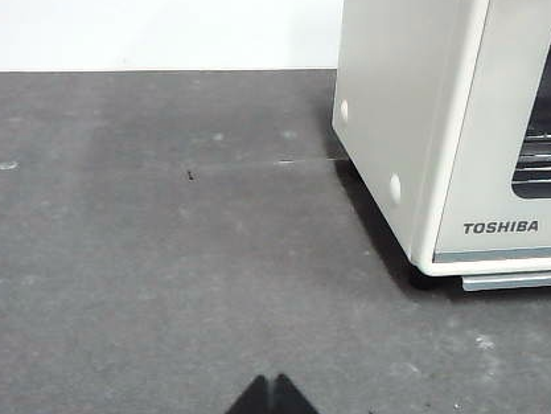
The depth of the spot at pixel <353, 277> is 36.3cm.
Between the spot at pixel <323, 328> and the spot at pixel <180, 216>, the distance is 14.7cm.
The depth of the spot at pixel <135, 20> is 67.3cm.
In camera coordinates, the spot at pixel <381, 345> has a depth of 31.0cm.
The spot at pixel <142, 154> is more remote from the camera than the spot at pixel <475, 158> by 22.0cm.
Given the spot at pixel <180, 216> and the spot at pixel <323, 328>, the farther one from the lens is the spot at pixel <180, 216>.
